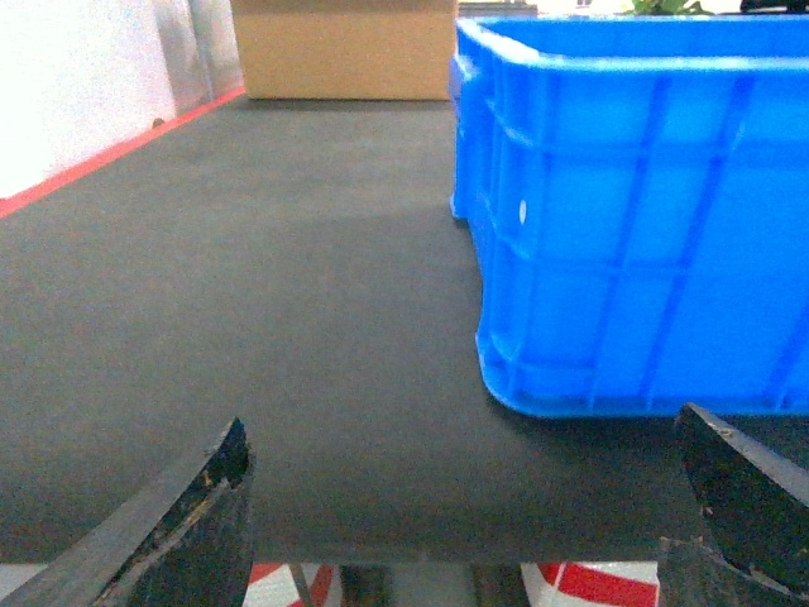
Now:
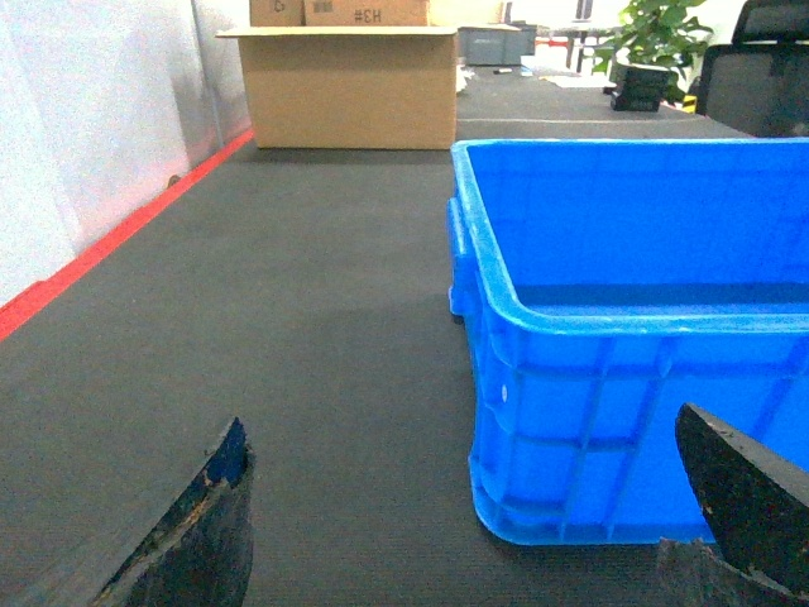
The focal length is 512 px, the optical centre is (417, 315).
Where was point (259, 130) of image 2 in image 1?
[251, 79]
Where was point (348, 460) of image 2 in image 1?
[334, 345]
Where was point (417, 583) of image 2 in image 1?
[415, 459]
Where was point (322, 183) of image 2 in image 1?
[315, 124]
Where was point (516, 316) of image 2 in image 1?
[545, 62]
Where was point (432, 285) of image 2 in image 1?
[433, 197]
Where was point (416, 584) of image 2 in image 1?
[413, 460]
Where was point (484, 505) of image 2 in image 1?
[496, 376]
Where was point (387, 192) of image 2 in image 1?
[384, 131]
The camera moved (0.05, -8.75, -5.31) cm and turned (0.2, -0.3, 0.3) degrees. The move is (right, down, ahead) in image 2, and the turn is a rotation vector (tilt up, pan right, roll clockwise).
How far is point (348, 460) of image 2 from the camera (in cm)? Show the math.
In image 1: (334, 345)
Lens distortion: small
Without the rotation = (334, 345) rotated by (-0.2, 0.3, -0.3) degrees = (337, 347)
Disparity in y = 347 - 460 = -113 px
Pixels from centre = 347 - 315 = 32 px
Depth = (focal length · move down - pixels from centre · move ahead) / disparity = (512 · (-8.75) - 32 · (-5.31)) / (-113) = (-4480 - (-169.92)) / (-113) = -4310.08 / (-113) = 38.1 cm
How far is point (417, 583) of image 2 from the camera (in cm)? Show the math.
In image 1: (415, 459)
Lens distortion: small
Without the rotation = (415, 459) rotated by (-0.2, 0.3, -0.3) degrees = (418, 461)
Disparity in y = 461 - 583 = -122 px
Pixels from centre = 461 - 315 = 146 px
Depth = (focal length · move down - pixels from centre · move ahead) / disparity = (512 · (-8.75) - 146 · (-5.31)) / (-122) = (-4480 - (-775.26)) / (-122) = -3704.74 / (-122) = 30.4 cm
